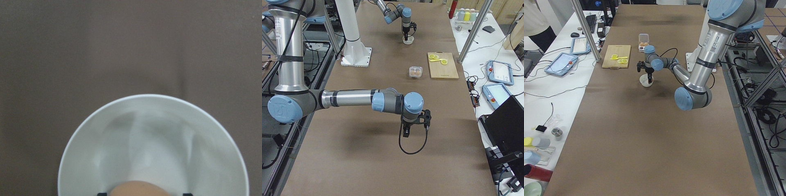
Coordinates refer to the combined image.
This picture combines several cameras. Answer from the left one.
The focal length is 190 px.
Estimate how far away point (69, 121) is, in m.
0.173
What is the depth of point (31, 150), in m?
0.175
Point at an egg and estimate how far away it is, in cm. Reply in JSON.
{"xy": [139, 188], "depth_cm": 15.3}
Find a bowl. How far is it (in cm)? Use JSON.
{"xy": [155, 138], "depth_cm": 16.5}
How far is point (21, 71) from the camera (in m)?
0.177
